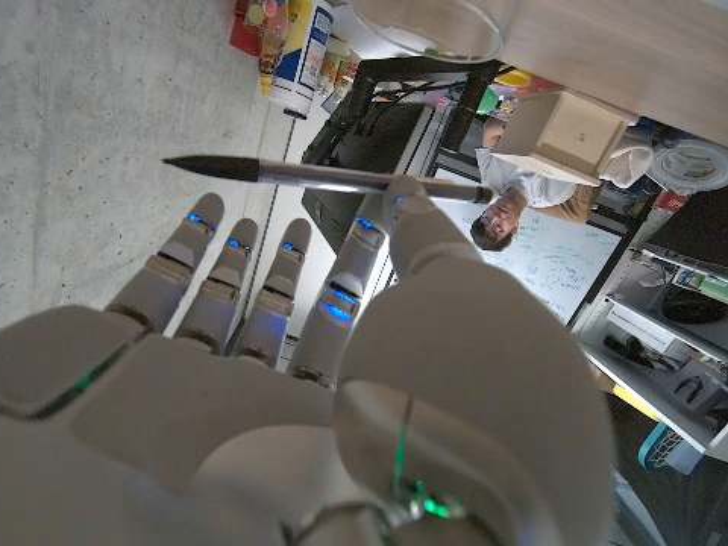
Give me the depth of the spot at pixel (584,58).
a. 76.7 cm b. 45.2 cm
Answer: b
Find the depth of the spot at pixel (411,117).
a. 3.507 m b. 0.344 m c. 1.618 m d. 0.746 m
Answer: d
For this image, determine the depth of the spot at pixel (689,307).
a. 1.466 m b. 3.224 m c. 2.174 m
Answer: c
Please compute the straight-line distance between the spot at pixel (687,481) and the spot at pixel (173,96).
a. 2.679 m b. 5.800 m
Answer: a
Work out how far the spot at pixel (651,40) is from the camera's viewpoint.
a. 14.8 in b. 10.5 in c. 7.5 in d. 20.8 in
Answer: a
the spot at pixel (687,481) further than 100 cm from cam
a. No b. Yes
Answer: b
